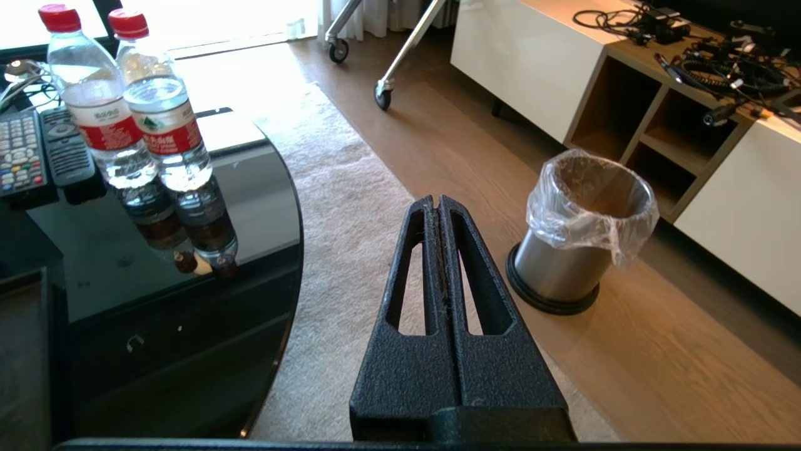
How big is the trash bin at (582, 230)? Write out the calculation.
Physical size ≈ 36.6 cm
Edges: (545, 311), (615, 162)
Apparent size = sqrt((615 - 545)^2 + (311 - 162)^2) = 165 px
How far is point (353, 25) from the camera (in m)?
1.909
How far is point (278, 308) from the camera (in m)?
0.418
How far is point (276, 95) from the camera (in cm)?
155.3
